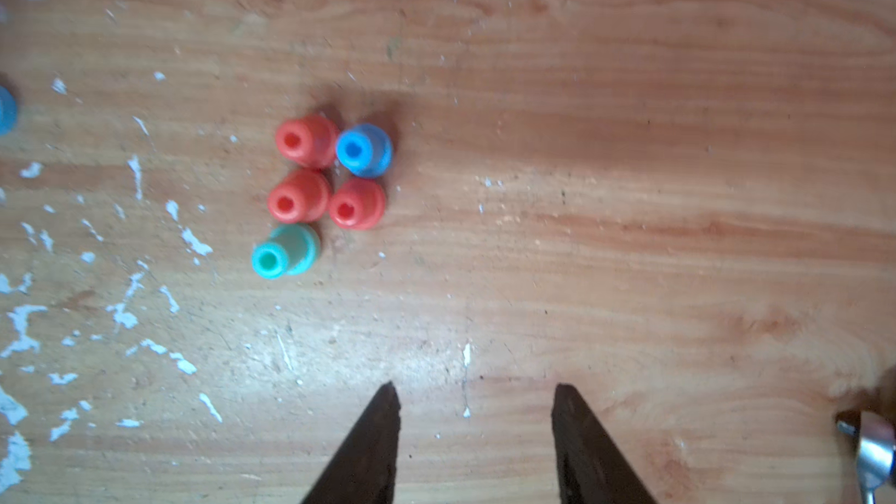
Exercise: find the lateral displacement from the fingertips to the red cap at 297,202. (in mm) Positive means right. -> -85
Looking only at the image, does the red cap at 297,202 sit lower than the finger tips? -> no
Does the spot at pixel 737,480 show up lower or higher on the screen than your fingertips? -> lower
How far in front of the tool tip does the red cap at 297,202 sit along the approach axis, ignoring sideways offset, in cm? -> 8.8
